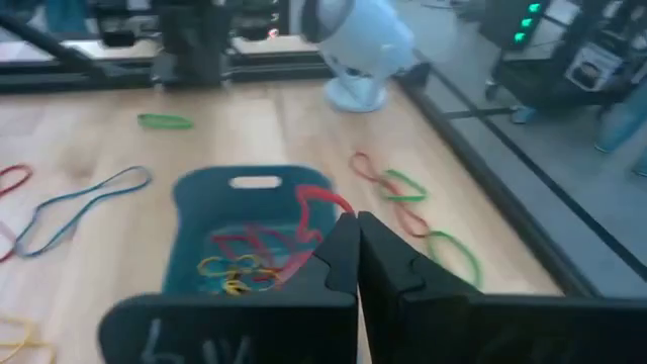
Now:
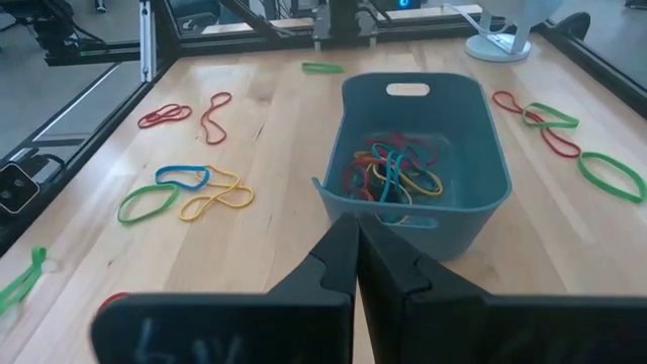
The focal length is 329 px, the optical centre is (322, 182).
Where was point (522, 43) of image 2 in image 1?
[376, 95]
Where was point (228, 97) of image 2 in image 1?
[27, 173]
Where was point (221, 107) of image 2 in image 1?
[14, 192]
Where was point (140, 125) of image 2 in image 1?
out of view
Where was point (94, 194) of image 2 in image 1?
out of view
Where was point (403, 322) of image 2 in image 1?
on the gripper
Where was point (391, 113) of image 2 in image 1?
[241, 206]
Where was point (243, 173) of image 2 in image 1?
[40, 315]
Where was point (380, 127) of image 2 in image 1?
[230, 221]
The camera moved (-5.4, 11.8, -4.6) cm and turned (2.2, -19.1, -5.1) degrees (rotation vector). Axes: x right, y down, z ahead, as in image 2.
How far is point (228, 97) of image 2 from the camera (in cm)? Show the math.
Match in image 1: (27, 173)
Lens distortion: small
With the camera's turn undone = (27, 173) rotated by (-2.2, 19.1, 5.1) degrees = (185, 169)
Parallax in y = 169 - 97 = 72 px
Pixels from centre = 169 - 182 = -13 px
Depth = (focal length · move down - pixels from centre · move ahead) / parallax = (329 · 11.8 - (-13) · (-4.6)) / 72 = (3882.2 - 59.8) / 72 = 3822.4 / 72 = 53.1 cm
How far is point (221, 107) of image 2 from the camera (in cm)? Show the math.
Match in image 1: (14, 192)
Lens distortion: small
With the camera's turn undone = (14, 192) rotated by (-2.2, 19.1, 5.1) degrees = (175, 184)
Parallax in y = 184 - 107 = 77 px
Pixels from centre = 184 - 182 = 2 px
Depth = (focal length · move down - pixels from centre · move ahead) / parallax = (329 · 11.8 - 2 · (-4.6)) / 77 = (3882.2 - (-9.2)) / 77 = 3891.4 / 77 = 50.5 cm
